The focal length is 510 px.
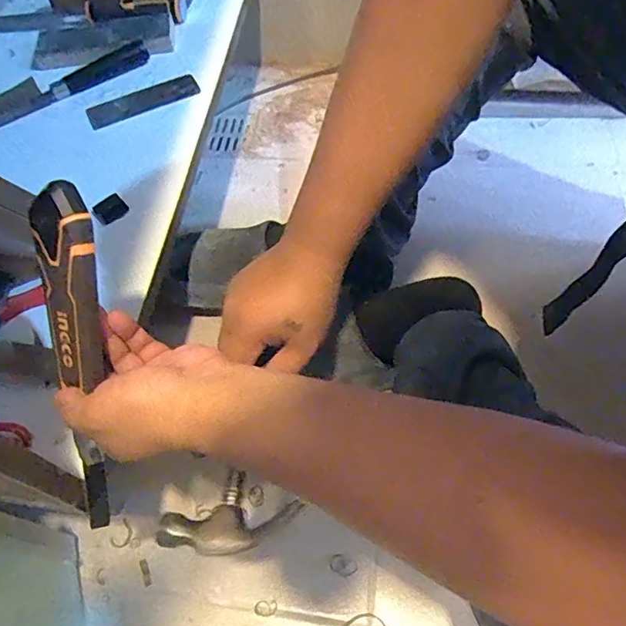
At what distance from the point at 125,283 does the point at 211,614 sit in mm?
326

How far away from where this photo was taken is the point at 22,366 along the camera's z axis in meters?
0.420

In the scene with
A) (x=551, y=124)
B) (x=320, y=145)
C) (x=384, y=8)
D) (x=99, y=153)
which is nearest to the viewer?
(x=384, y=8)

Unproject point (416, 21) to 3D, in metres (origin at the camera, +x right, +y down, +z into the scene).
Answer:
(0.062, -0.176, 0.323)

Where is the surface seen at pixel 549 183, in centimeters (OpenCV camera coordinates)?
(32.8, -18.0, 74.5)

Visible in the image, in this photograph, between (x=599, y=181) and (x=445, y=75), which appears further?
(x=599, y=181)

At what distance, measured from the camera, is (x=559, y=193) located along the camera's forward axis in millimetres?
734

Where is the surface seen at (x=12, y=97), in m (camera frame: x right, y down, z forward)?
(-0.367, -0.263, 0.619)

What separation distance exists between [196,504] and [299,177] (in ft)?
1.596

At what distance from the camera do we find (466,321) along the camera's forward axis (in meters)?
0.481

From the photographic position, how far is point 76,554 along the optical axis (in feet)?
1.627

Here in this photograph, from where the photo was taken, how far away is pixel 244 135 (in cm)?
83.0

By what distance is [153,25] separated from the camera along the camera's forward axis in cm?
67.8

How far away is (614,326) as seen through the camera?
25.00 inches

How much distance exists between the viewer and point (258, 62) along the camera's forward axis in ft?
2.992

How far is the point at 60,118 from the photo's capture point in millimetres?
627

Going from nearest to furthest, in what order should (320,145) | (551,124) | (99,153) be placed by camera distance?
(320,145)
(99,153)
(551,124)

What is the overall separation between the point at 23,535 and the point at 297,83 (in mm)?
771

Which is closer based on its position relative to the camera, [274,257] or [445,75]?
[445,75]

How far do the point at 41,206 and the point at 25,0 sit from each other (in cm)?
65.4

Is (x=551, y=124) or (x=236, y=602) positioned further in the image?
(x=551, y=124)

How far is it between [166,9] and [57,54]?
15.4 centimetres

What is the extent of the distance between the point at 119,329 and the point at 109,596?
1.000ft
